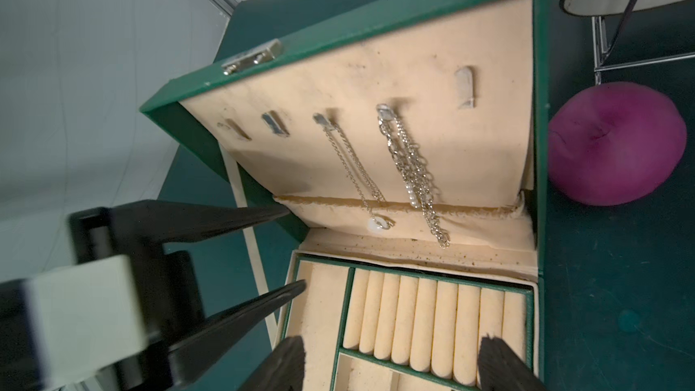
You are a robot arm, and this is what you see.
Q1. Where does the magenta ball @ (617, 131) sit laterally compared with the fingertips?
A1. Probably 14.8 centimeters right.

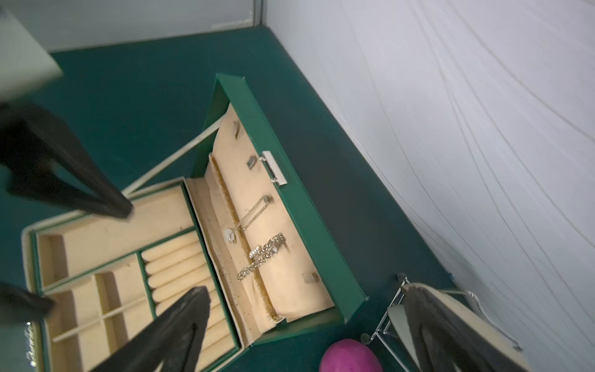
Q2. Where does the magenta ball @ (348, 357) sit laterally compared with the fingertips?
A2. Probably 5.7 centimeters right.

